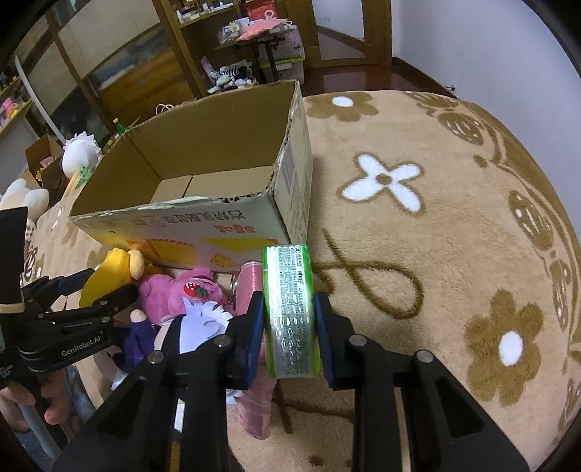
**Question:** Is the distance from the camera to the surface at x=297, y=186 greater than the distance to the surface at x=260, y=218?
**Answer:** Yes.

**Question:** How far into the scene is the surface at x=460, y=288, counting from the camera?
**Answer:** 6 inches.

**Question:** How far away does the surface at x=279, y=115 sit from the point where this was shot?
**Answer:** 8 inches.

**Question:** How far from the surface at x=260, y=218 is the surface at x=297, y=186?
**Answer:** 2 inches.

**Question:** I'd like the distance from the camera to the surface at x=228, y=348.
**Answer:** 3 inches.

